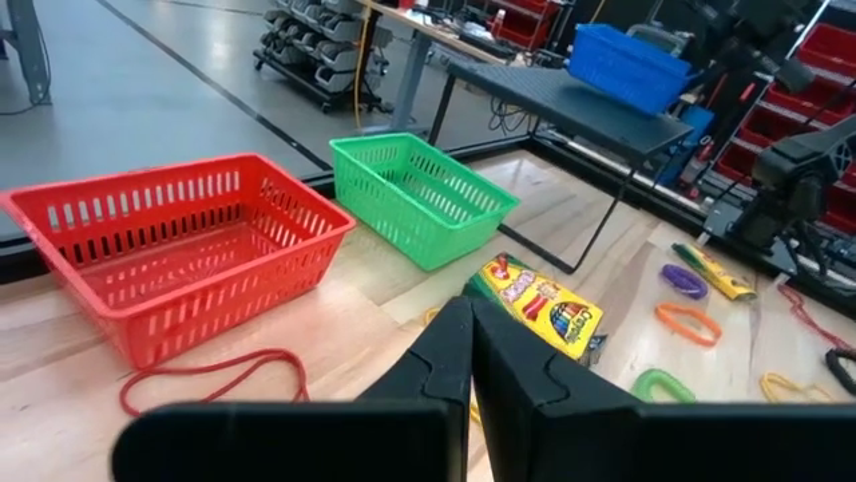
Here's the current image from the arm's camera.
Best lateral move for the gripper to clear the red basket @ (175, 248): right.
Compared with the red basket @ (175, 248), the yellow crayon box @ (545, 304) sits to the right in the photo.
